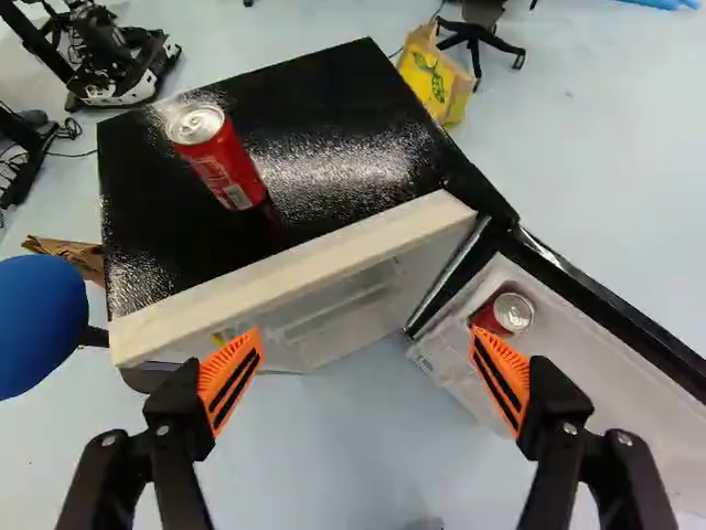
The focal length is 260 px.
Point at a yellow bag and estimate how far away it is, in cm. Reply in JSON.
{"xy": [437, 80], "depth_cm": 132.5}
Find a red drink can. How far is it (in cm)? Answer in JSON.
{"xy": [202, 135], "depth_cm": 23.8}
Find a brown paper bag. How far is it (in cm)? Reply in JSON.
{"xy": [84, 254], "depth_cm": 88.5}
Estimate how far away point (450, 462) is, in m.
0.880
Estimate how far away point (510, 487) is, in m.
0.850
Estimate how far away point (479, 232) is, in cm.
33.9
